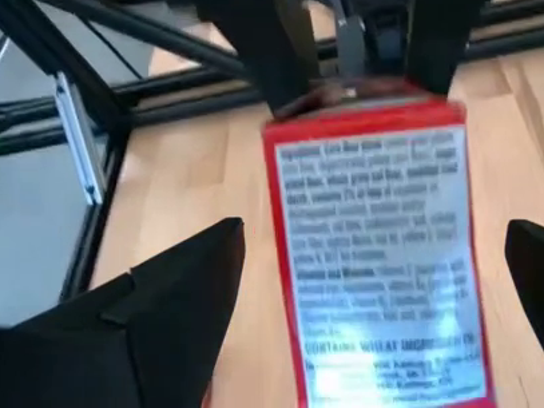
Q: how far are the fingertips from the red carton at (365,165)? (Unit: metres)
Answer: 0.035 m.
